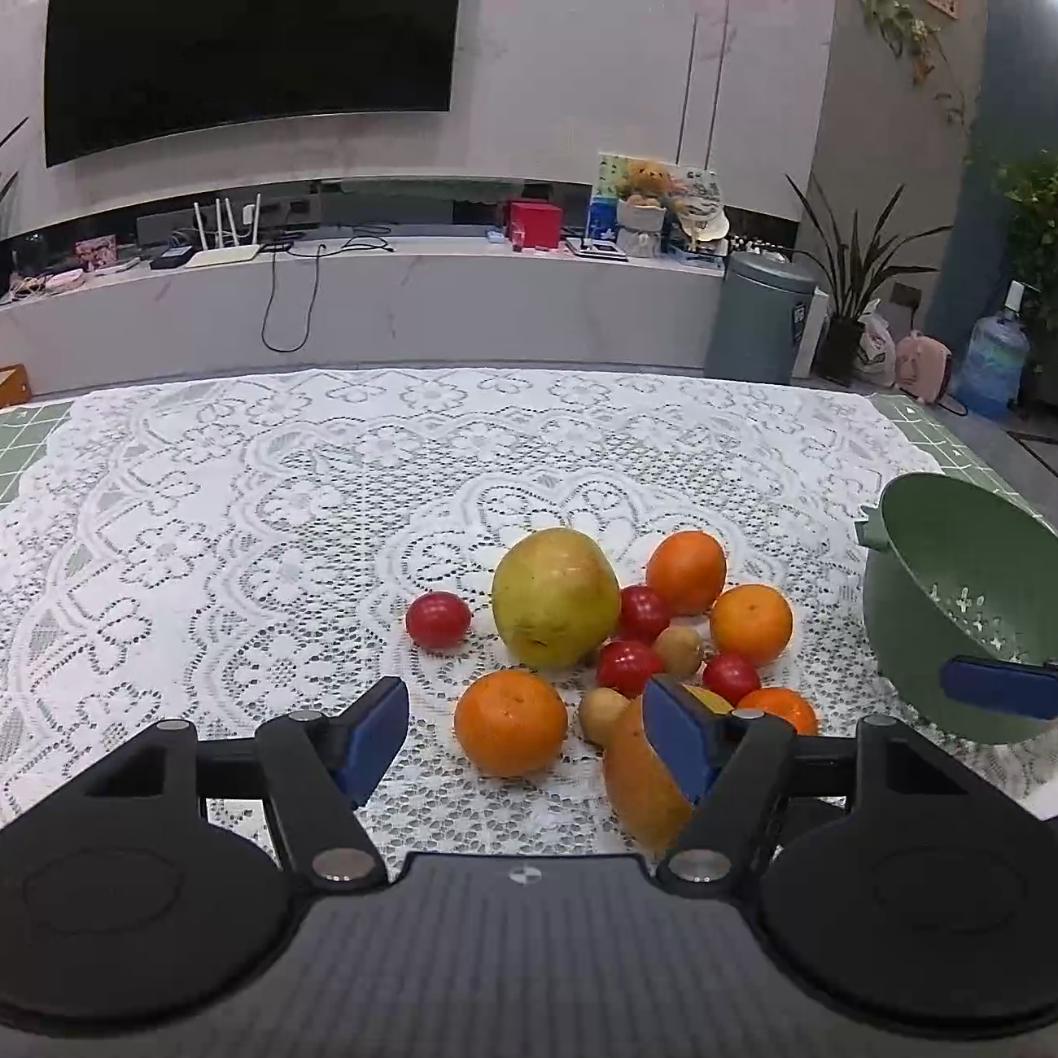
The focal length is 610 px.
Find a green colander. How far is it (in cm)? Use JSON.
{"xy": [961, 574], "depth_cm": 36.1}
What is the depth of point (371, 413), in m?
0.498
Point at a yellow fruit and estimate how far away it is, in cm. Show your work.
Location: (554, 596)
Endpoints: (500, 635), (607, 561)
Span in the image = √((607 - 500)² + (635 - 561)²) = 130 px
Actual span ≈ 6.0 cm
Depth = focal length · actual span / span in the image = 610 · 6.0 / 130 = 28.2 cm
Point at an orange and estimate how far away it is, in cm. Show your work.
Location: (509, 721)
Endpoints: (459, 740), (564, 705)
Span in the image = √((564 - 459)² + (740 - 705)²) = 111 px
Actual span ≈ 4.6 cm
Depth = focal length · actual span / span in the image = 610 · 4.6 / 111 = 25.3 cm
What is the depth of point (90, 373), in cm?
137.8
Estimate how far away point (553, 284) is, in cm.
151.1
